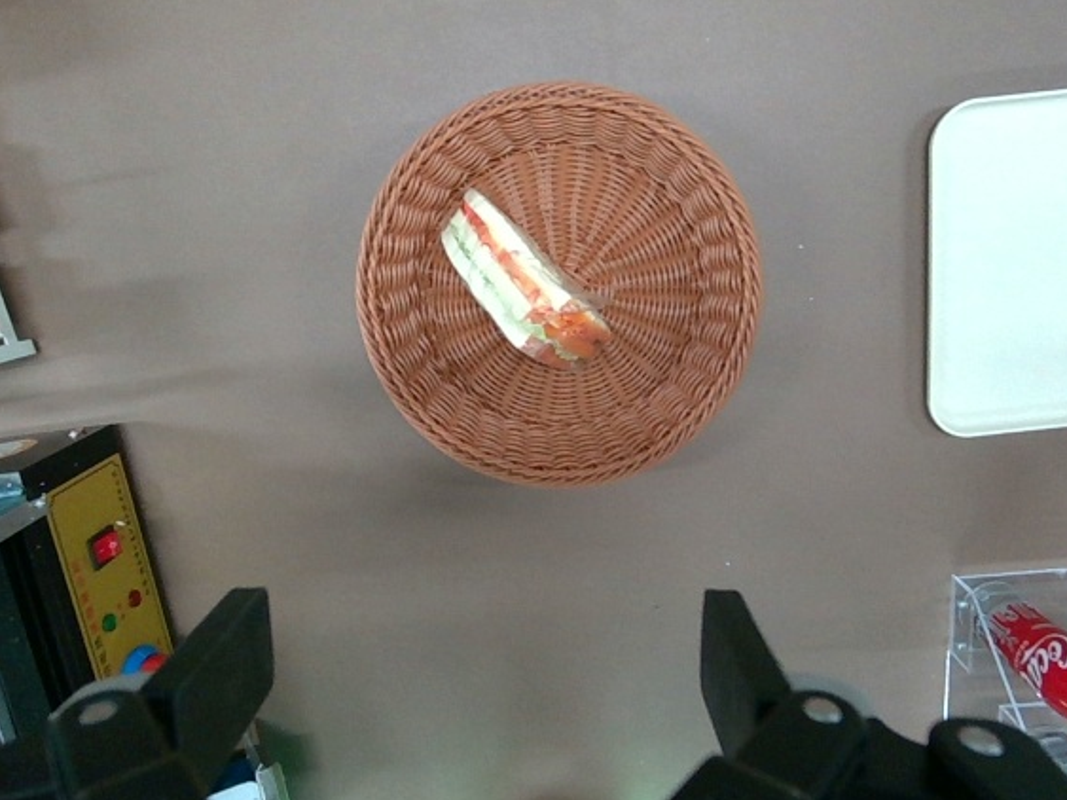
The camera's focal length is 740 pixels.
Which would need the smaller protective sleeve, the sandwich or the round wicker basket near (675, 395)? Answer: the sandwich
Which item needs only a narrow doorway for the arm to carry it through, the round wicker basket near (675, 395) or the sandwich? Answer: the sandwich
